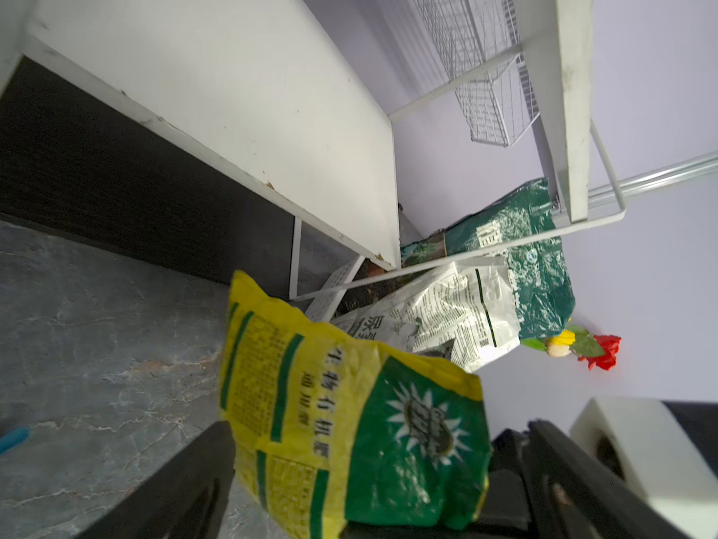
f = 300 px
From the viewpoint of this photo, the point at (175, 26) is 0.165 metres away.
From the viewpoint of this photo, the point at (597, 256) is 0.689 metres away.
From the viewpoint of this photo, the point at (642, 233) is 0.657 metres away.
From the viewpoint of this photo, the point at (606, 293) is 0.651 metres away.
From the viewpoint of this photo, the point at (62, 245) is 0.246 metres away.
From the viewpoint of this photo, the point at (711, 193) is 0.614 metres away.
